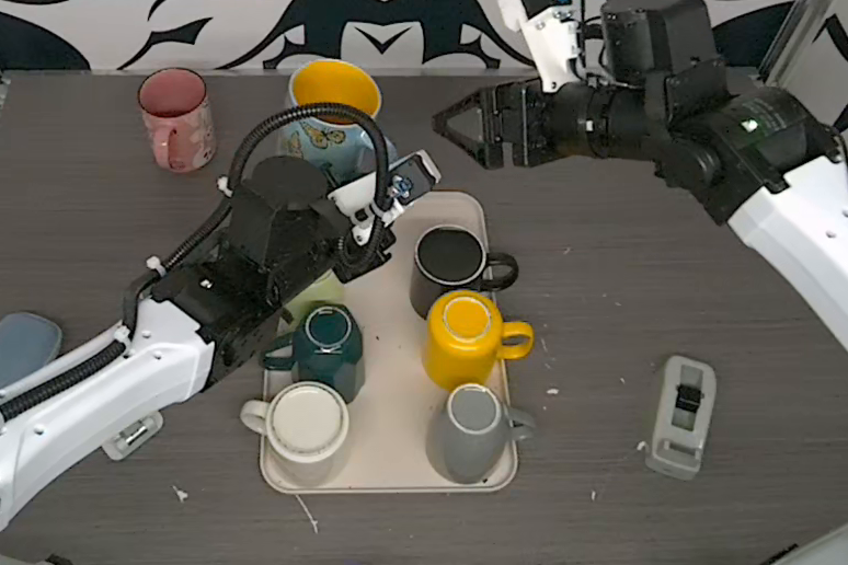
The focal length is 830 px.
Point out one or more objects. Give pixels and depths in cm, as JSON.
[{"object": "dark green mug", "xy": [327, 345], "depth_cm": 83.6}, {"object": "black mug", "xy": [449, 260], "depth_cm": 92.4}, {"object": "white cream mug", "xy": [304, 425], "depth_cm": 81.9}, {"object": "grey mug", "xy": [467, 435], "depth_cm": 79.1}, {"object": "yellow mug", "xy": [469, 339], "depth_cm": 85.9}]
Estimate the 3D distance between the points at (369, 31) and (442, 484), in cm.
64.7
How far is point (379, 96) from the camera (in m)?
0.767
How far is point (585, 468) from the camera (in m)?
0.867
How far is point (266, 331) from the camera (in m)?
0.629
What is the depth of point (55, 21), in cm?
120.7
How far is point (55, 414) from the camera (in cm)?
48.5
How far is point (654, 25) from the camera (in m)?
0.547
